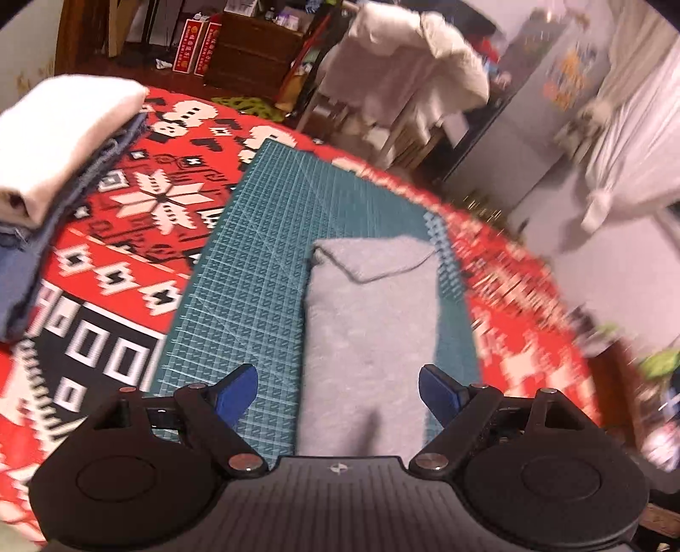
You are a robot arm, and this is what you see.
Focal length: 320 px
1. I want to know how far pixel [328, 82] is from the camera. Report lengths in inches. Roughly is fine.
About 36 in.
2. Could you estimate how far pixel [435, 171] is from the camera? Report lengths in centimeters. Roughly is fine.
About 175 cm.
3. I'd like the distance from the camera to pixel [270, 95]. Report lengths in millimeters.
About 1530 mm.
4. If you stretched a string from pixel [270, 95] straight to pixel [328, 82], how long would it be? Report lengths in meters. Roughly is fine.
About 0.83 m.
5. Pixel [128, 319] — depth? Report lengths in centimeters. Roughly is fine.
About 19 cm.
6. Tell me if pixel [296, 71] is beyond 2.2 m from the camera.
No.
